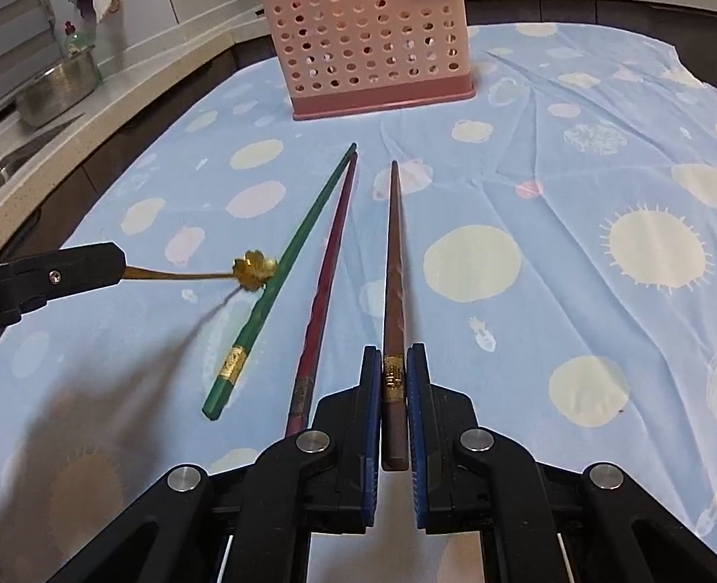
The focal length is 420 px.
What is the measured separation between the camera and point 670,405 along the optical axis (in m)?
0.131

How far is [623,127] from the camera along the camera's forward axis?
0.886ft

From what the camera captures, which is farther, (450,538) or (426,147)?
(426,147)

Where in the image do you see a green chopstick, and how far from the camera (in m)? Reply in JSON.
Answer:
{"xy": [286, 268], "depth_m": 0.243}

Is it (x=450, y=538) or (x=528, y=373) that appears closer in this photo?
(x=450, y=538)

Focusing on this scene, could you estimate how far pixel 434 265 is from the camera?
219 millimetres

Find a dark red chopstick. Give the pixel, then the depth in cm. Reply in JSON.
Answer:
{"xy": [326, 276], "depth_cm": 23.2}

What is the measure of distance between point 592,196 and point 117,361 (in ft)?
1.026

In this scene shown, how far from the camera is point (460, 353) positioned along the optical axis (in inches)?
7.10

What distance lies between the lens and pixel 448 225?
0.239 meters

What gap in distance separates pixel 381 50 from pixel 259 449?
1.096 ft

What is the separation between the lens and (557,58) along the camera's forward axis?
0.394 metres

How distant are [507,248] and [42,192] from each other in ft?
1.854

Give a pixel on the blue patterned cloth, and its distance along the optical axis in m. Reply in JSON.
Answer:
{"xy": [628, 182], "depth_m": 0.226}

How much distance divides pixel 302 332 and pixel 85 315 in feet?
0.618

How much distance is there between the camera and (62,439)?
0.634 ft

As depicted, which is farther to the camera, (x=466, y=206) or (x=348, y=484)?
(x=466, y=206)

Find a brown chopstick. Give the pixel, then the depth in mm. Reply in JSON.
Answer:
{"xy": [392, 250], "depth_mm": 213}

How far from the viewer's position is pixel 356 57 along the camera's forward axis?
13.41 inches

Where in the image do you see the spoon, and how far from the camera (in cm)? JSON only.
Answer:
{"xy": [251, 271], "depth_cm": 23.6}

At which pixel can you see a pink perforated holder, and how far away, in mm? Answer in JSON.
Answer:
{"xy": [373, 42], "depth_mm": 327}

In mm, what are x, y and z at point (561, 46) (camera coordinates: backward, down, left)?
(-421, -313, -256)

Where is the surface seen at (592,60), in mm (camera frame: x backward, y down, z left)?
(-380, -270, -272)
